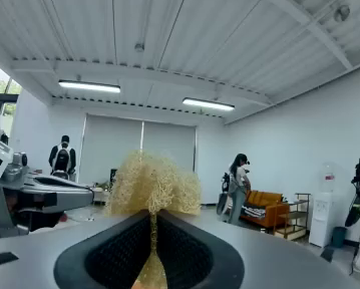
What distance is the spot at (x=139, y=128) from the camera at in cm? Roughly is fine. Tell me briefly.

402 centimetres.

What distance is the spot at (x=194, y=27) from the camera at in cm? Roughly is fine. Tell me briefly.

150 centimetres.

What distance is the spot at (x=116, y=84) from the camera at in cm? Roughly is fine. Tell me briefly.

275 centimetres.

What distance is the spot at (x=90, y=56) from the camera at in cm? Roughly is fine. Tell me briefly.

186 centimetres.

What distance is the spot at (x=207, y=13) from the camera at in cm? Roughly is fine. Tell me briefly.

129 centimetres.

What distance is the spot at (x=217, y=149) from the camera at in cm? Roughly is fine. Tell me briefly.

466 centimetres.

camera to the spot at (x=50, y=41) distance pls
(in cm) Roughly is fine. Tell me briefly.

About 137 centimetres.

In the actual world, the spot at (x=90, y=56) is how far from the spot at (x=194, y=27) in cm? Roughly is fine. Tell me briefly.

Just about 159 centimetres.

